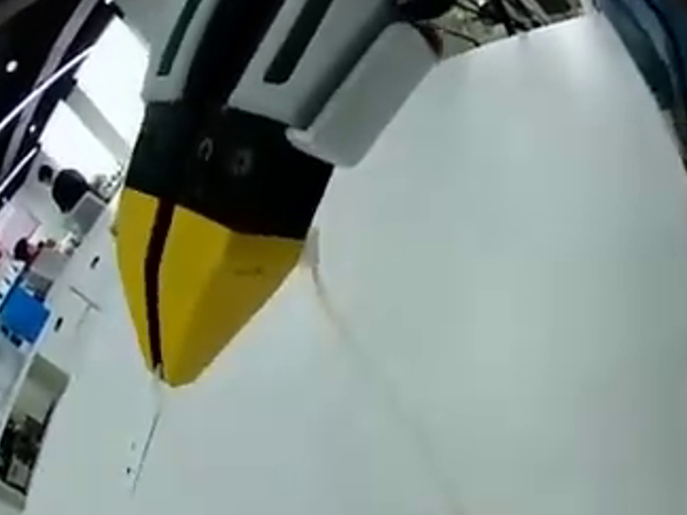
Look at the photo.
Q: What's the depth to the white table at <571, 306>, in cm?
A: about 26.2 cm
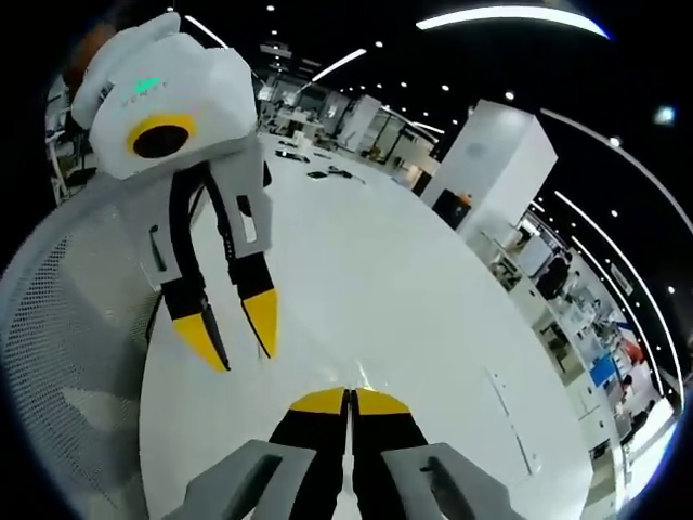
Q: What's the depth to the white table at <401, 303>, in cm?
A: about 45.9 cm
